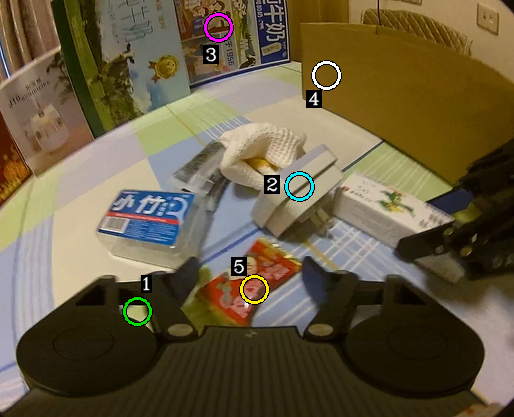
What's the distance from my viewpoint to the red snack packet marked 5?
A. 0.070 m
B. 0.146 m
B
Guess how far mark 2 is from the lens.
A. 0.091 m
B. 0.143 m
B
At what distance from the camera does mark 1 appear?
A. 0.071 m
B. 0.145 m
B
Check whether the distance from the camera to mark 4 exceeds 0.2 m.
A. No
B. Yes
B
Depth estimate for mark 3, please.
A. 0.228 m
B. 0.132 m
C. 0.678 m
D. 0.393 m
D
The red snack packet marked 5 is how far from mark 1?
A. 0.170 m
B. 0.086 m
B
